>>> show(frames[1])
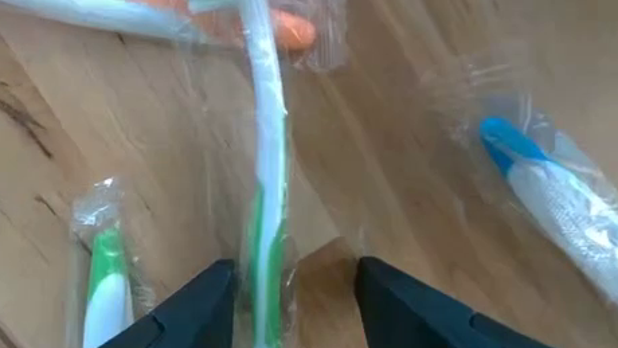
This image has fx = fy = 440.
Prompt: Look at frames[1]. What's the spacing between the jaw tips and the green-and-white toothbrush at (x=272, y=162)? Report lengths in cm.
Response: 3.0

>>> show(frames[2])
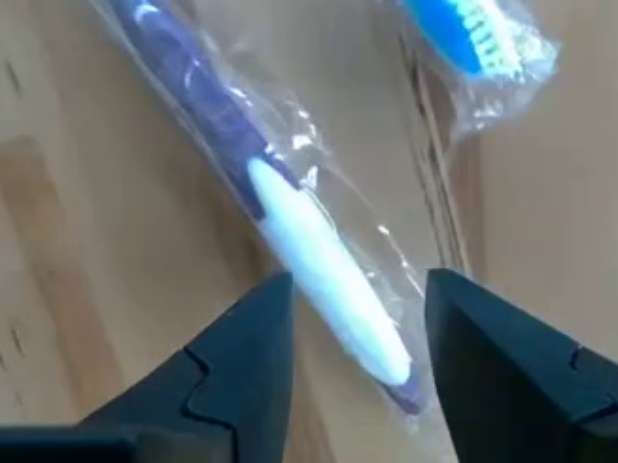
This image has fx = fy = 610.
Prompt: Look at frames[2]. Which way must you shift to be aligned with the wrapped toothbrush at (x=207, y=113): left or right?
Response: left

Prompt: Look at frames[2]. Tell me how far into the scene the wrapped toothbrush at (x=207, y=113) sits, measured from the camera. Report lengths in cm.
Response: 13.1

